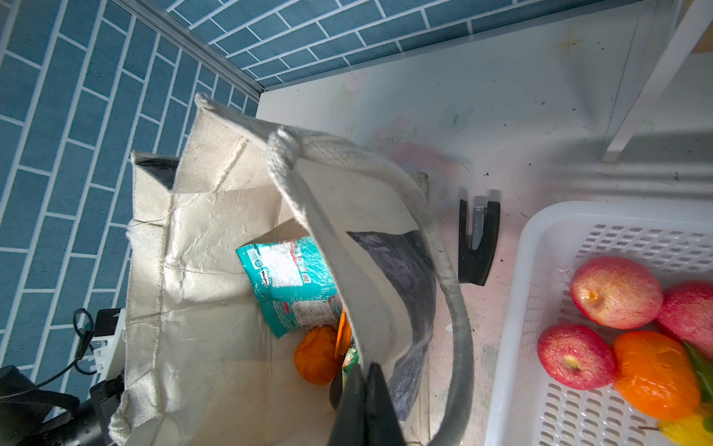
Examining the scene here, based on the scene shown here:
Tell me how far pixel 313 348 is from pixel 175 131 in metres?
0.577

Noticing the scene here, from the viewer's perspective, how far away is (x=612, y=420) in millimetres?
247

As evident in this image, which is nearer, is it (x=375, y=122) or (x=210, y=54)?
(x=375, y=122)

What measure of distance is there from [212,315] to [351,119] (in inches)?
15.42

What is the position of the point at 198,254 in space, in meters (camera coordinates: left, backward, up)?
(0.179, -0.273, -0.022)

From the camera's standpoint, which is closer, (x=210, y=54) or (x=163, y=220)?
(x=163, y=220)

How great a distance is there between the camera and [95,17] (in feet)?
1.496

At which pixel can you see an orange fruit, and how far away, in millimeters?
[316, 353], 304 millimeters

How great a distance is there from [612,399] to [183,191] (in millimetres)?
445

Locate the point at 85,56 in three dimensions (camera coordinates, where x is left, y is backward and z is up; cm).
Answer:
(49.8, -45.2, 29.8)

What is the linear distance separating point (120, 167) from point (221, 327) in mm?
454

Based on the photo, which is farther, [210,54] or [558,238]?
[210,54]

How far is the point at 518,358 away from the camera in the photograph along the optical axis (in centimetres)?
21.8

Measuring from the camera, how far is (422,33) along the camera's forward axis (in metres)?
0.434

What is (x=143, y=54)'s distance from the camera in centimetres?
51.5

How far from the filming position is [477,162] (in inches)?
14.09

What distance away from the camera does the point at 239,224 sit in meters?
0.291

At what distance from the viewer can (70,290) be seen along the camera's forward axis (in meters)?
0.471
